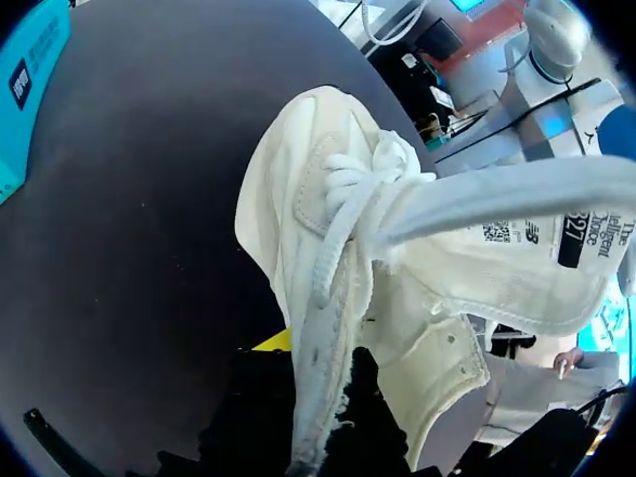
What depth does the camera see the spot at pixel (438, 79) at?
Roughly 1543 mm.
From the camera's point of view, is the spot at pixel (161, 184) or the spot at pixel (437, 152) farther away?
The spot at pixel (437, 152).
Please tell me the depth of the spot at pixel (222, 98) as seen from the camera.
Roughly 215 mm.
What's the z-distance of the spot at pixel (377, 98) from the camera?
Roughly 378 mm.
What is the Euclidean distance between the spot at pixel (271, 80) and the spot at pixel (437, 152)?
Roughly 714 mm.
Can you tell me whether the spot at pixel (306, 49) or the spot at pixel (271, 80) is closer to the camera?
The spot at pixel (271, 80).
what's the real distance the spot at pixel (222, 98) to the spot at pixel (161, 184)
Roughly 130 mm.
